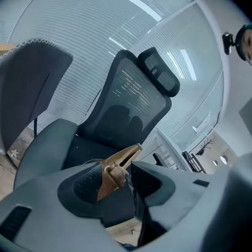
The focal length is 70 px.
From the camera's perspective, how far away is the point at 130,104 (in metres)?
0.423

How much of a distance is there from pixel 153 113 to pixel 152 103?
0.220 ft

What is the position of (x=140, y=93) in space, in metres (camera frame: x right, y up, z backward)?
(0.090, 0.194, -0.428)

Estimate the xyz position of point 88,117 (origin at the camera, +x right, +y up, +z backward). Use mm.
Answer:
(-184, 41, -340)

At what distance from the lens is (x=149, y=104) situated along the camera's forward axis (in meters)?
0.481

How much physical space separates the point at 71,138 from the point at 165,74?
629 millimetres

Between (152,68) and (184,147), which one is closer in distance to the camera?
(152,68)

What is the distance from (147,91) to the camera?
1.450 feet

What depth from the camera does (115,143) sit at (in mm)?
499

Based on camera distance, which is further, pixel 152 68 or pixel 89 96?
pixel 89 96

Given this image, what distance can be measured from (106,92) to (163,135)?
665mm

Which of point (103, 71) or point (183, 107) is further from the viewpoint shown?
point (183, 107)

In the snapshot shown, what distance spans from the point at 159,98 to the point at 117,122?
342mm

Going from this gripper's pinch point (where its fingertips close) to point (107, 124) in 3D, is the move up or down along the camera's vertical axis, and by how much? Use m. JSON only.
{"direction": "up", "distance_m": 0.060}

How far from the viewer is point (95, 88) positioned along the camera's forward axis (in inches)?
18.48

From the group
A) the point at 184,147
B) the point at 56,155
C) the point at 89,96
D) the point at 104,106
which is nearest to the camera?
the point at 56,155

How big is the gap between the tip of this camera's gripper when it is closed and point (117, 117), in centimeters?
32.7

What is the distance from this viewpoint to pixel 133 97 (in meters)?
0.415

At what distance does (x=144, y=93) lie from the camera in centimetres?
44.0

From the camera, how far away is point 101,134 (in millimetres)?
429

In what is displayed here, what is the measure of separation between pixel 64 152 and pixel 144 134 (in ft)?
1.660

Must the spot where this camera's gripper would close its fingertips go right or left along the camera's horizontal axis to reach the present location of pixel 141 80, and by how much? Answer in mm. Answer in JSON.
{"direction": "right", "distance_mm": 105}

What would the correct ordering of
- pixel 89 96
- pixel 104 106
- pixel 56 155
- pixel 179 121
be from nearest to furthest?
pixel 56 155 < pixel 104 106 < pixel 89 96 < pixel 179 121

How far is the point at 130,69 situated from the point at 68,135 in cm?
42.0

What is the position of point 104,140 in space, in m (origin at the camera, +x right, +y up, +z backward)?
(-0.136, -0.091, -0.458)

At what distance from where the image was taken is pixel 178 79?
0.561 metres

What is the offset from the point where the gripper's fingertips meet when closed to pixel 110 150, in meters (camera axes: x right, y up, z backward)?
(-0.104, -0.113, -0.381)
